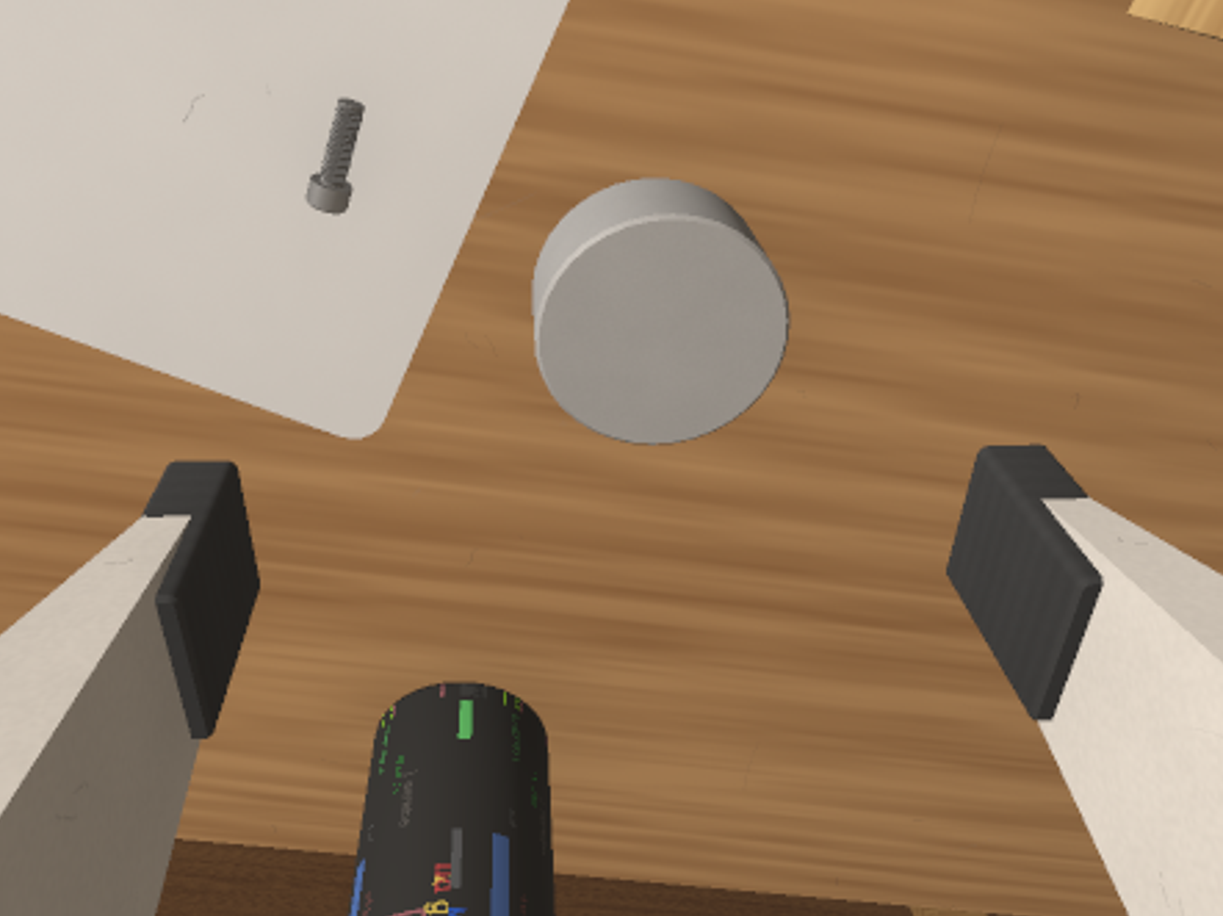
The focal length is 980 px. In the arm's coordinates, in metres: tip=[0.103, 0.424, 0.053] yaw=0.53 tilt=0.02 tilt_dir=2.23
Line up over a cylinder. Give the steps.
Cylinder: at (657, 314)
Going straight down, the gripper lands at: (559, 194)
Error right in the picture ≈ 0.019 m
Error up in the picture ≈ -0.018 m
Picture right, in the arm's axes = (cos(yaw), sin(yaw)) = (cos(0.53), sin(0.53)) = (0.863, 0.506)
Picture up, in the arm's axes = (-sin(yaw), cos(yaw)) = (-0.506, 0.863)
Move = error right × picture right + error up × picture up = 0.019 × (0.863, 0.506) + (-0.018) × (-0.506, 0.863) = (0.026, -0.006) m
Goal = tip + move = (0.103, 0.424) + (0.026, -0.006) = (0.129, 0.418) m
Distance to move = √(0.026² + (-0.006)²) = 0.027 m
Lined up before moving (within 0.02 m)? 0.027 ≥ 0.02, so no
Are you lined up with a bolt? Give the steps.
Bolt: at (336, 161)
Going straight down, the gripper lands at: (559, 194)
Error right in the picture ≈ -0.049 m
Error up in the picture ≈ 0.010 m
Picture right, in the arm's axes = (cos(yaw), sin(yaw)) = (cos(0.53), sin(0.53)) = (0.863, 0.506)
Picture up, in the arm's axes = (-sin(yaw), cos(yaw)) = (-0.506, 0.863)
Move = error right × picture right + error up × picture up = -0.049 × (0.863, 0.506) + 0.010 × (-0.506, 0.863) = (-0.047, -0.016) m
Goal = tip + move = (0.103, 0.424) + (-0.047, -0.016) = (0.056, 0.408) m
Distance to move = √((-0.047)² + (-0.016)²) = 0.050 m
Lined up (within 0.02 m)? 0.050 ≥ 0.02, so no
